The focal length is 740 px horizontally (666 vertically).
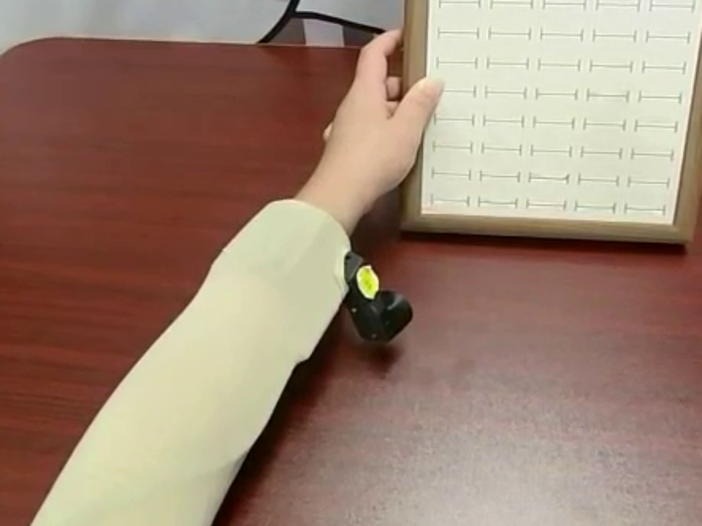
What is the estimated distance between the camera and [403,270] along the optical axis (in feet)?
1.660

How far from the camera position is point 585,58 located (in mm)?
444

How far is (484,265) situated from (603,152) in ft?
0.375

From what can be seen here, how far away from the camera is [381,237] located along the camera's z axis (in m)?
0.530

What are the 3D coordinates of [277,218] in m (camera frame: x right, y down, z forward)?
(-0.040, -0.028, 0.402)

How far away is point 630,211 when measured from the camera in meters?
0.480

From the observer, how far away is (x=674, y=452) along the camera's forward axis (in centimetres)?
40.4

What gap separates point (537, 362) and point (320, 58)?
1.319 ft

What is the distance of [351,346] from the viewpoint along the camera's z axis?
465mm

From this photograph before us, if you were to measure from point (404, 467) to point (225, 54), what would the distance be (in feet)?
1.568

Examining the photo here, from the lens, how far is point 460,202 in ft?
1.622

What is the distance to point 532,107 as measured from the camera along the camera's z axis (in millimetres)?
462

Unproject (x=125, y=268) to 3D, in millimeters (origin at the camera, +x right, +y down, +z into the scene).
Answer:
(-156, 3, 526)

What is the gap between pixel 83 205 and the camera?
1.886ft

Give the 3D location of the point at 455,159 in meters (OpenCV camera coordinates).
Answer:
(0.070, -0.077, 0.485)
